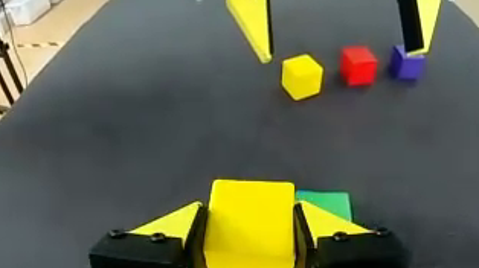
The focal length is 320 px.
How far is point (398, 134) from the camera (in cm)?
28.4
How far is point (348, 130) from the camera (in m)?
0.290
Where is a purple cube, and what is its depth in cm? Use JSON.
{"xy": [406, 66], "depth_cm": 34.3}
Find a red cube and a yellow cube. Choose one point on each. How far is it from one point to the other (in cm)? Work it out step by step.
Red cube: pixel (359, 63), depth ~ 32.9 cm
Yellow cube: pixel (301, 70), depth ~ 31.4 cm
Gap across the image ~ 6.5 cm
Depth gap = 32.9 - 31.4 = 1.5 cm
Distance = sqrt(gap across the image**2 + depth gap**2) = sqrt(6.5**2 + 1.5**2) = 6.7 cm
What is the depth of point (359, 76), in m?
0.339
